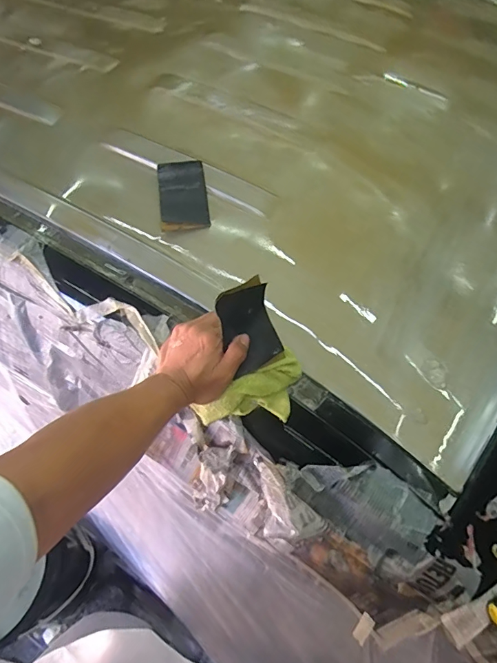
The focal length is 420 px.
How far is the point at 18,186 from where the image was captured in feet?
2.380

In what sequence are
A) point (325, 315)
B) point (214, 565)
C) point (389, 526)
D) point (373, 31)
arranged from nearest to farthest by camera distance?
point (389, 526) → point (325, 315) → point (214, 565) → point (373, 31)

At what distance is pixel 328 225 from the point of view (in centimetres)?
60.9

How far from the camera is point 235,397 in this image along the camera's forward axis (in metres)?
0.499

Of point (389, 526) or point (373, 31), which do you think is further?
point (373, 31)

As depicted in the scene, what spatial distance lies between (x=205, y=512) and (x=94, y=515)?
383 mm

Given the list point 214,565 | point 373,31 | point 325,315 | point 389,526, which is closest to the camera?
point 389,526

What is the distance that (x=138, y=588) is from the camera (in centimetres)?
118.7

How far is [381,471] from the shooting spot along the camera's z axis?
0.517m

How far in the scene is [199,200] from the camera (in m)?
0.631

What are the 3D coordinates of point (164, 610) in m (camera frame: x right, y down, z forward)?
(-0.229, 0.755, 1.143)

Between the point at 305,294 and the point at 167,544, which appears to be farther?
the point at 167,544

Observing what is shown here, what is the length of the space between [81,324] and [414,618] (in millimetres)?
607

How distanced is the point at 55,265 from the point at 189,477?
1.234 ft

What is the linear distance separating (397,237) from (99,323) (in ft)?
1.456

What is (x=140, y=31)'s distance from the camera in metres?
0.836

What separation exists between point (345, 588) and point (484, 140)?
792 millimetres

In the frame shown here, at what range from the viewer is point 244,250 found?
1.954 feet

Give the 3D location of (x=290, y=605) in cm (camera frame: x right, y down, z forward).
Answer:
(7.1, 45.7, 70.5)

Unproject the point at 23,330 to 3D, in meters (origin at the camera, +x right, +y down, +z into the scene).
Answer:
(-0.347, -0.002, 0.648)

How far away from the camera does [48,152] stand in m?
0.706

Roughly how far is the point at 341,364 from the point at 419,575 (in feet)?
0.902

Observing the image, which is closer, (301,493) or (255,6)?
(301,493)
